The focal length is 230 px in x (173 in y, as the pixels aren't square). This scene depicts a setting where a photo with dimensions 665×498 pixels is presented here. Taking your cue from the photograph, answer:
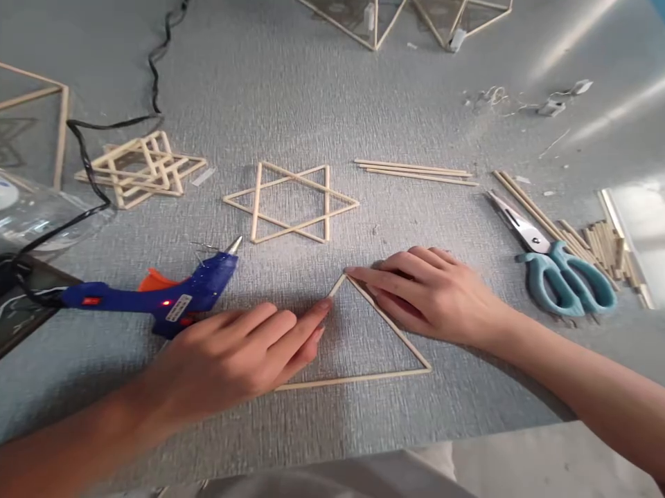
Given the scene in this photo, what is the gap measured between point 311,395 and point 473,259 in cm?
24.0

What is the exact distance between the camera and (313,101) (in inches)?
11.77

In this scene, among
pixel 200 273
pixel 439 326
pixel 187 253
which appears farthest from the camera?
pixel 187 253

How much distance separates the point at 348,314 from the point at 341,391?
0.088 metres

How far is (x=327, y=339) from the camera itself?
217 mm

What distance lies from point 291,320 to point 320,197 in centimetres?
17.3

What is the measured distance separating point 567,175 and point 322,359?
0.428m

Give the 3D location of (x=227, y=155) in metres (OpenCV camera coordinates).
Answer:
(-0.121, -0.145, 0.274)

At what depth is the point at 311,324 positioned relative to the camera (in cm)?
19.7

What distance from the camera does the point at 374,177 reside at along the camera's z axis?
0.268m

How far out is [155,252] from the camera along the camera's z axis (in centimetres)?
24.4

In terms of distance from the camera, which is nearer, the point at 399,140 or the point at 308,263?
the point at 308,263

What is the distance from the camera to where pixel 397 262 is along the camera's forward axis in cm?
20.0

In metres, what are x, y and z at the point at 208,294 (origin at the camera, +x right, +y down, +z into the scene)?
(-0.110, 0.054, 0.213)

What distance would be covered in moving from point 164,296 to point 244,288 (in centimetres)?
6.2

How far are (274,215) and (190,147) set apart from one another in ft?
0.496

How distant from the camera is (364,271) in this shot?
8.34 inches

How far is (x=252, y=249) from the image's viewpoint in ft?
0.800

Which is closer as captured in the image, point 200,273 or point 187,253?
point 200,273

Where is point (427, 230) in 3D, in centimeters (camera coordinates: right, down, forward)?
(11.0, -2.8, 25.0)

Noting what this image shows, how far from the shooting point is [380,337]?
218 mm

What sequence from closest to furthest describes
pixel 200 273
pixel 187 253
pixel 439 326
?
pixel 439 326
pixel 200 273
pixel 187 253

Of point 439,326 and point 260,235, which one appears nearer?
point 439,326
